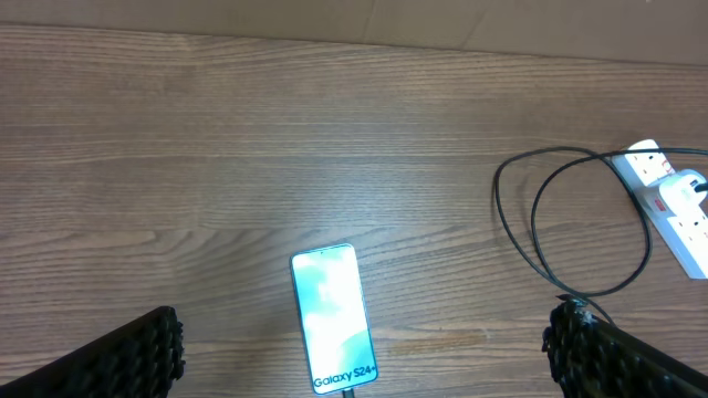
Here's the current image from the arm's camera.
The depth at the spot at pixel (90, 228) is 40 cm.
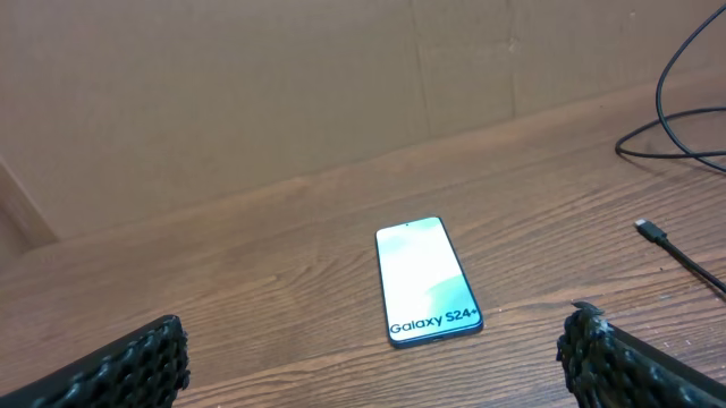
The depth at the spot at pixel (169, 161) is 60 cm.
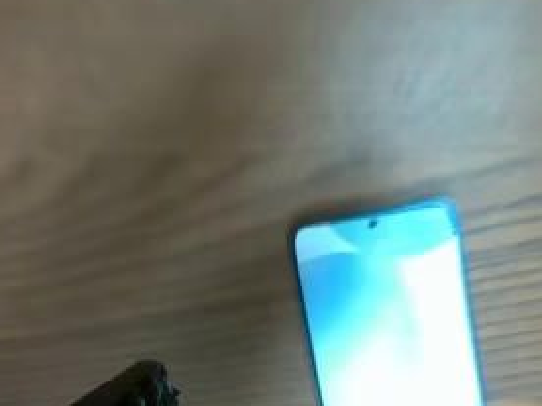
The depth at the spot at pixel (309, 246) is 29 cm.
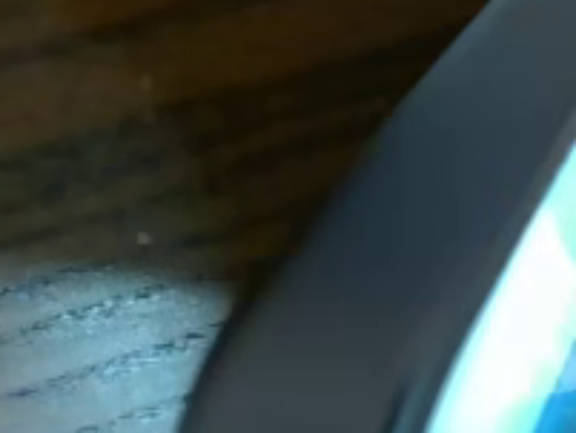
The depth at the spot at pixel (90, 282) is 10 cm.
